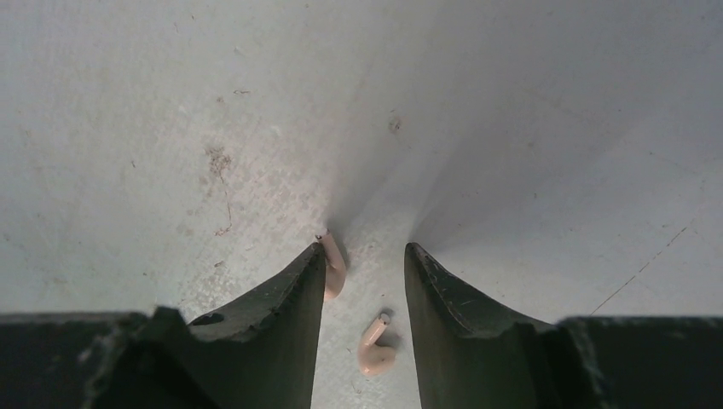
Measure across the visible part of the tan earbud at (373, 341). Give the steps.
True span: about 2.3 cm
Opposite edges: (371, 324), (379, 373)
Span in pixels = sqrt((379 - 371)^2 + (373 - 324)^2) = 50 px
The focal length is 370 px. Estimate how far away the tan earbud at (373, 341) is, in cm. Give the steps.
Distance from the camera = focal length * true span / span in pixels = 370 * 2.3 / 50 = 17.0 cm
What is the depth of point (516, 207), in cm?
13.6
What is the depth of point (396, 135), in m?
0.130
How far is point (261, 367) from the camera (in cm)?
6.2
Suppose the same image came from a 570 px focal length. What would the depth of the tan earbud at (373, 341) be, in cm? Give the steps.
Distance from the camera = focal length * true span / span in pixels = 570 * 2.3 / 50 = 26.2 cm
